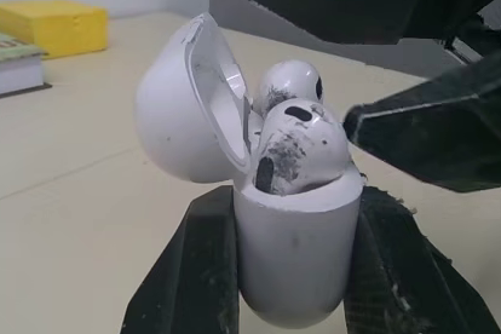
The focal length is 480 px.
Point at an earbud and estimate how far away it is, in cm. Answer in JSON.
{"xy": [292, 79], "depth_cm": 8.5}
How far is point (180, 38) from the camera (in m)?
0.079
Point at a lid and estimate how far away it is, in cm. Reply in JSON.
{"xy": [217, 79], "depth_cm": 8.1}
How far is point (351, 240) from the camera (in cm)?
7.5
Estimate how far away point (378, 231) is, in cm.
7.1
